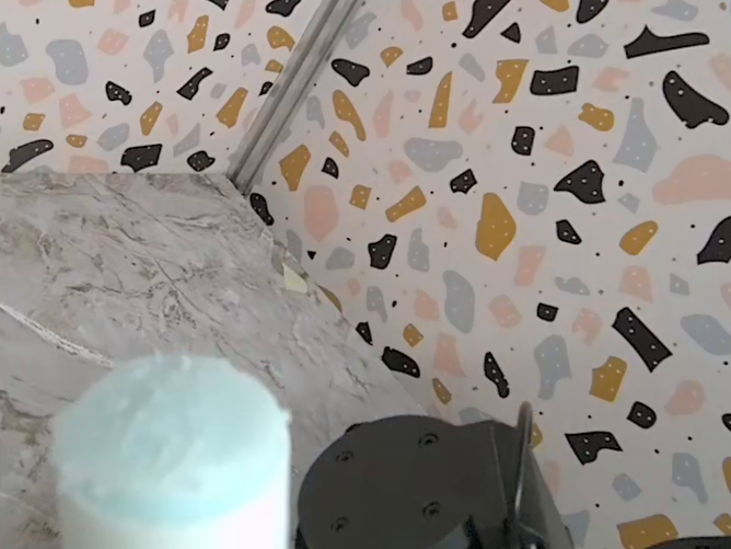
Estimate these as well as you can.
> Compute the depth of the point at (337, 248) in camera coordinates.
Approximately 89.0 cm.
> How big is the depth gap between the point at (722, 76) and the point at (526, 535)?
Approximately 49.3 cm.
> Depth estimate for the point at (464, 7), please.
Approximately 79.2 cm.
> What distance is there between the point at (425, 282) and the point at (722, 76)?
Approximately 32.1 cm.
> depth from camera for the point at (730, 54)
Approximately 70.0 cm.
